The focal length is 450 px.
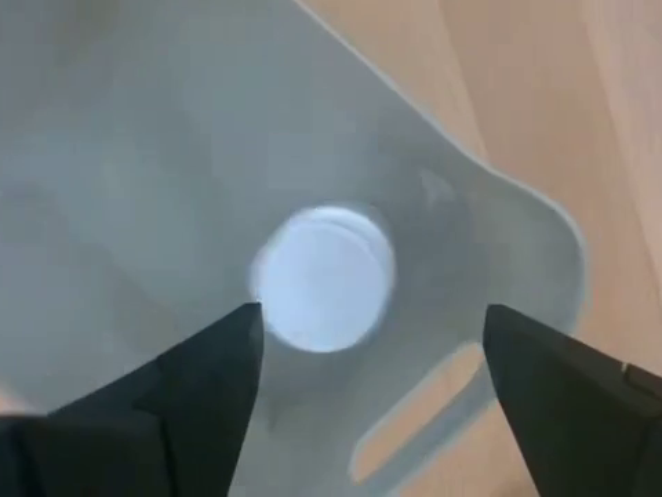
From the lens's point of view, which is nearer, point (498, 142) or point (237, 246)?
point (498, 142)

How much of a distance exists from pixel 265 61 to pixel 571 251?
15.2 cm

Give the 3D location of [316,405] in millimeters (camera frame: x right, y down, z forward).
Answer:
(-7, 75, 216)

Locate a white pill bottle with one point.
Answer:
(323, 296)

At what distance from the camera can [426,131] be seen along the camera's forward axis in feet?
0.610

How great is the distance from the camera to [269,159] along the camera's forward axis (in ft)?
0.642

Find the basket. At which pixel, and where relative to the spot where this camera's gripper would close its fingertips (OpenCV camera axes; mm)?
[101,181], offset (-118, -50, 99)

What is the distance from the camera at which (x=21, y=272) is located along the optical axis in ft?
0.724

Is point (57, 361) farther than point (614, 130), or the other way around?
point (57, 361)

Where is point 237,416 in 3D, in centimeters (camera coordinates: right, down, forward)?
(-1.7, 3.1, 8.4)

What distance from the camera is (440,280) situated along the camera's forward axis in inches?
7.74

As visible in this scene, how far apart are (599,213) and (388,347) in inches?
4.17

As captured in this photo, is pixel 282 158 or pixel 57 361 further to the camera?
pixel 57 361

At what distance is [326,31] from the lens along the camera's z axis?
0.602ft

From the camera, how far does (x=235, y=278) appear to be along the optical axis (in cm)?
20.8

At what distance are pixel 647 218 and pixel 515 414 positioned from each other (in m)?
0.137

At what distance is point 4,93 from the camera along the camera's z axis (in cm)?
20.6

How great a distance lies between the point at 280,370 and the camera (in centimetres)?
21.3

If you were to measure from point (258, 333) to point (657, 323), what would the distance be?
18.0 centimetres
